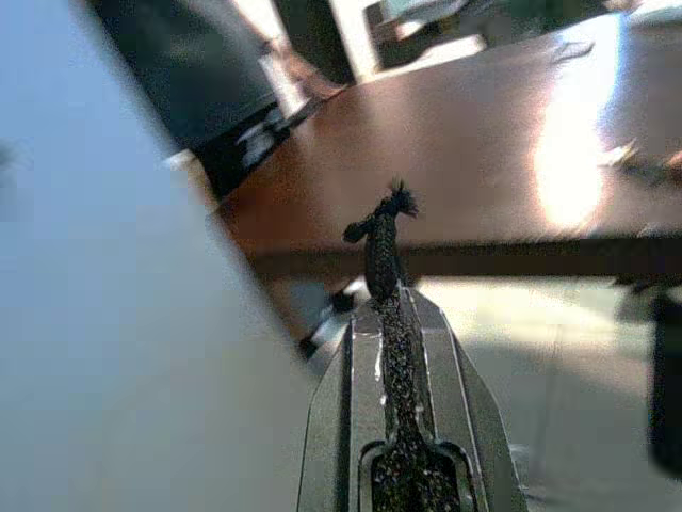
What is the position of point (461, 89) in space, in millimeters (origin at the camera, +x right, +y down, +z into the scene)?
(234, -330, 862)

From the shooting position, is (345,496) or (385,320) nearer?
(345,496)

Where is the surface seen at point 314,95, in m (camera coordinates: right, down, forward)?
(-0.074, -0.401, 1.092)

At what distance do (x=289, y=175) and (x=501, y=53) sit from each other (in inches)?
21.92

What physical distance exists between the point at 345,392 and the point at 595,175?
1.466 ft

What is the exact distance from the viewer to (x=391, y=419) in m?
0.071

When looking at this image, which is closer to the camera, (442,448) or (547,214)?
(442,448)

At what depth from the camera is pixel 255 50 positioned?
940 millimetres

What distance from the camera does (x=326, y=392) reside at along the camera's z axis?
0.077 m

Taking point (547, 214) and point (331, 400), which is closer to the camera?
point (331, 400)

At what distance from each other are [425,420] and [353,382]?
0.014 m

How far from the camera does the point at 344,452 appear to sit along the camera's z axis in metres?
0.067

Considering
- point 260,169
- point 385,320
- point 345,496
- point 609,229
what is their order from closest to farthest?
point 345,496 → point 385,320 → point 609,229 → point 260,169

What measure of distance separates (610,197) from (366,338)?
396 mm

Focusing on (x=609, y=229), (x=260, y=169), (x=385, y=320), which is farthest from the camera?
(x=260, y=169)

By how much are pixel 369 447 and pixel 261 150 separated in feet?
3.005

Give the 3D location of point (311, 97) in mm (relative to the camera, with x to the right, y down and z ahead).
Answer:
(-82, -393, 1087)

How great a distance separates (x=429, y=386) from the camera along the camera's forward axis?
7.5 centimetres

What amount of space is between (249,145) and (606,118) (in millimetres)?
646

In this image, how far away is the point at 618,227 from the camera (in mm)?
362

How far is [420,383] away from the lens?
76mm

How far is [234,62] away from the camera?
35.04 inches

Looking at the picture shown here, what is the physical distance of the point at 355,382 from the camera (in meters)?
0.077
